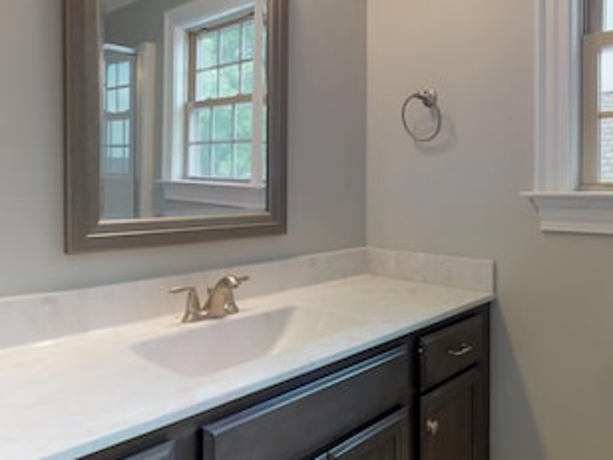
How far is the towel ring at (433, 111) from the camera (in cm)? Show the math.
Opposite edges: (423, 89), (423, 143)
Real size ~ 18.3 cm
Size in the image = 143 - 89 = 54 px
Focal length ~ 520 px
Depth = focal length * real size / size in the image = 520 * 18.3 / 54 = 176.2 cm
